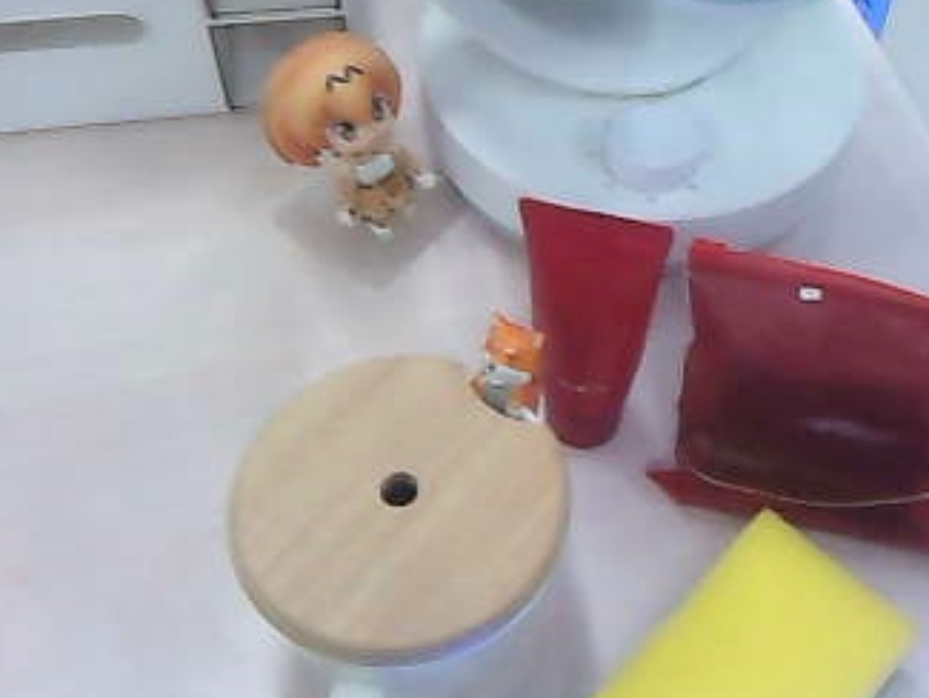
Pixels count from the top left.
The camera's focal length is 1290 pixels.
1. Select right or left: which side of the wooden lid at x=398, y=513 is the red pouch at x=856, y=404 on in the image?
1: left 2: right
2
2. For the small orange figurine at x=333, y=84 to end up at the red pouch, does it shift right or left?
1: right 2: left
1
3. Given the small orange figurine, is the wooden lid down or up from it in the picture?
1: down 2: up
1
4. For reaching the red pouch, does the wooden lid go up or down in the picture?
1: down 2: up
2
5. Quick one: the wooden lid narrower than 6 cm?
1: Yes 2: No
2
